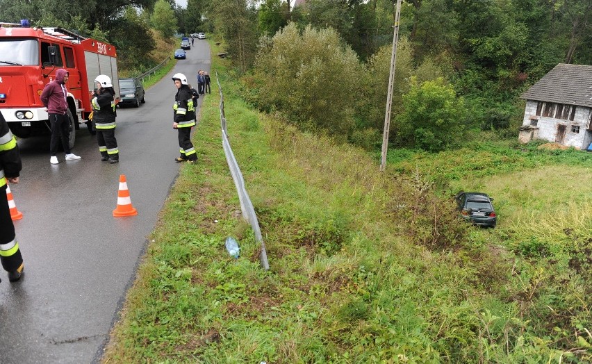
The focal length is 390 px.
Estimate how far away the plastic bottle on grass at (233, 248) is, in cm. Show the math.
Endpoints: (227, 237), (237, 258)
Real span ~ 30.6 cm
Apparent span = sqrt((237 - 227)**2 + (258 - 237)**2) = 23 px
Distance from the camera = focal length * real span / apparent span = 390 * 30.6 / 23 = 518.9 cm
